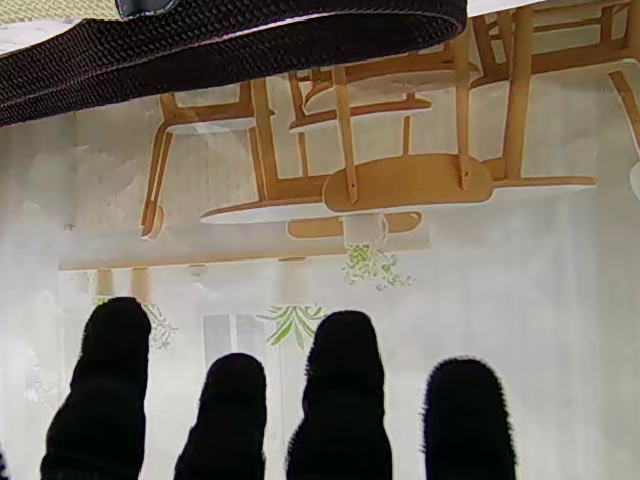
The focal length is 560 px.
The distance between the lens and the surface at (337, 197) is 68.3 centimeters.
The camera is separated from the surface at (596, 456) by 62.8 centimeters.
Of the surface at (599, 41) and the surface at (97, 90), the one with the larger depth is the surface at (599, 41).
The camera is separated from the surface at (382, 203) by 67.6 centimeters.
